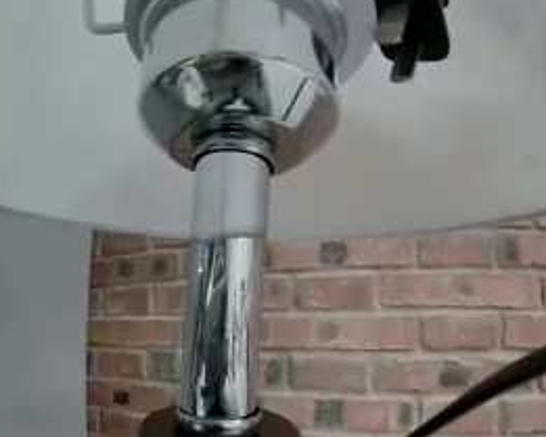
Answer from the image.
[request] How far back from the lens is the chrome stem at [218, 291]? Report lengths in mm.
[reply] 69
[request] From this vantage point, how far off is the spot at [216, 318]? Report lengths in mm.
[reply] 67
[request] Are the camera and the spot at [494, 277] separated by more than 300 mm? Return a boolean.
[reply] True
[request] Can you estimate how far the chrome stem at [218, 291] is from the spot at [214, 291]? Report lengths in mm.
[reply] 1
[request] between the spot at [128, 254] and the spot at [214, 291] which is further from camera
[reply] spot at [128, 254]
[request] The spot at [44, 189] or the spot at [34, 233]: which one is nearer the camera?
[reply] spot at [44, 189]
